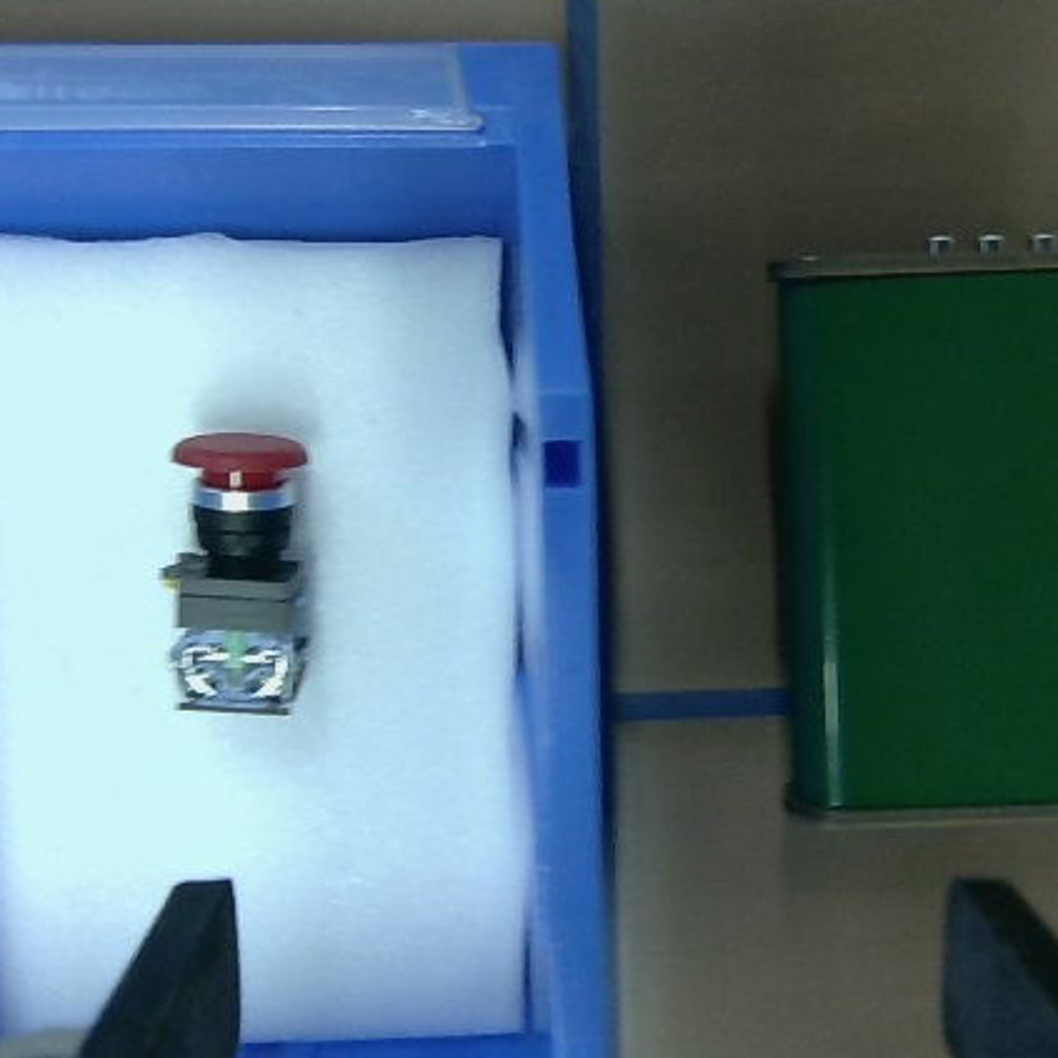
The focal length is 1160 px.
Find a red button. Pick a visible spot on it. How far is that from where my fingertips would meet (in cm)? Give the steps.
Where the fingertips would meet: at (601, 903), depth ≈ 16.0 cm
Red button: at (231, 458), depth ≈ 32.1 cm
Ahead = object depth − fingertip depth = 32.1 − 16.0 = 16.1 cm
Right of the fingertips ≈ -9.0 cm
Down from the fingertips ≈ -6.5 cm
Distance = √(ahead² + right² + down²) = √(16.1² + (-9.0)² + (-6.5)²) = 19.6 cm
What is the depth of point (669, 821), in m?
0.40
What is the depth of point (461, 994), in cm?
37.2
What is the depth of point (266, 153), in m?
0.31
